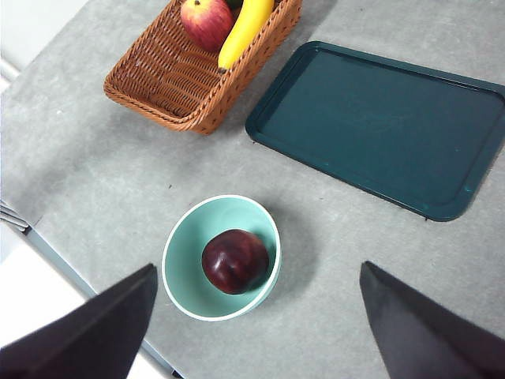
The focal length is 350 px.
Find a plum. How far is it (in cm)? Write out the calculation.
Location: (234, 261)
Edge pixels: (208, 278), (263, 244)
Span in pixels = sqrt((263 - 208)^2 + (278 - 244)^2) = 65 px
Real span ≈ 6.0 cm
Distance = focal length * real span / span in pixels = 350 * 6.0 / 65 = 32.3 cm
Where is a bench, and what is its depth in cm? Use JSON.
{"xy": [95, 181], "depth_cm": 50.5}
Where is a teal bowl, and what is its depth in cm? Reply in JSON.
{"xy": [183, 269], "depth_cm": 35.5}
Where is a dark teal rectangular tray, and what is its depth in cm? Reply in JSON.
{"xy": [379, 127], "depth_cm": 39.6}
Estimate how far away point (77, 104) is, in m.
0.597
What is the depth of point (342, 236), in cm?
35.9
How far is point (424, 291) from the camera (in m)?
0.315
